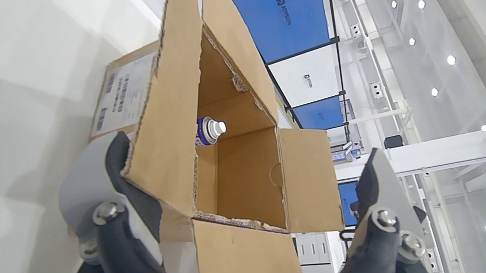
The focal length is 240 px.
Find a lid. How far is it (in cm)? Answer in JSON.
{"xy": [312, 193], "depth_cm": 50.1}
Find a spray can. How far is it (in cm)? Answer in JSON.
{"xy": [209, 129], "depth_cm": 37.7}
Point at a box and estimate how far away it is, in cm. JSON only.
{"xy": [267, 178], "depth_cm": 52.1}
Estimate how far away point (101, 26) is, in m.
0.347
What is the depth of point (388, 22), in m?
7.580
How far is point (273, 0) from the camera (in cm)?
252.5
